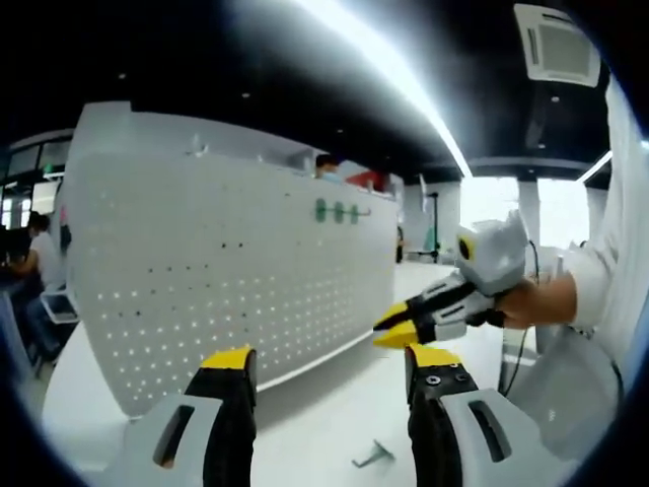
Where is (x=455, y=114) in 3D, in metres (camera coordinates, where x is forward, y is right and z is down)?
(2.370, 1.940, -2.035)

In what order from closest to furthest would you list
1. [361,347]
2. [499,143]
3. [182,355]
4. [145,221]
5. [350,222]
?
1. [145,221]
2. [182,355]
3. [350,222]
4. [361,347]
5. [499,143]

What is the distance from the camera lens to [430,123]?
2.833 m

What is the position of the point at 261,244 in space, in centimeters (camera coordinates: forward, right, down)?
(30.4, -9.7, -0.6)

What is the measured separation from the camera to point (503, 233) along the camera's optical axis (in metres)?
0.146

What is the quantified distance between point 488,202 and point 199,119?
5956 millimetres

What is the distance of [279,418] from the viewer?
244 mm

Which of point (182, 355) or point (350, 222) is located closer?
point (182, 355)

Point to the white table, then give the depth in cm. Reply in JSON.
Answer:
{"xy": [325, 426], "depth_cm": 23.4}

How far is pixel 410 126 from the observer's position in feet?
9.891

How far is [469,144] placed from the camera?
315.1cm

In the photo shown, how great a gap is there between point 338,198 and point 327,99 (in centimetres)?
280.6

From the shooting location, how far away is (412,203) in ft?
15.587

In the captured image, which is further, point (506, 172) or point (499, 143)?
point (506, 172)

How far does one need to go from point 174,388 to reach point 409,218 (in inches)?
201.94

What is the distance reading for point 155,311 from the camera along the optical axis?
19.3 cm

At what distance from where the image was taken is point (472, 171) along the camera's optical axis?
13.860 ft

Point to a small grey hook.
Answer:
[373,455]

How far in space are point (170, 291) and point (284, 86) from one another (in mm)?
2843
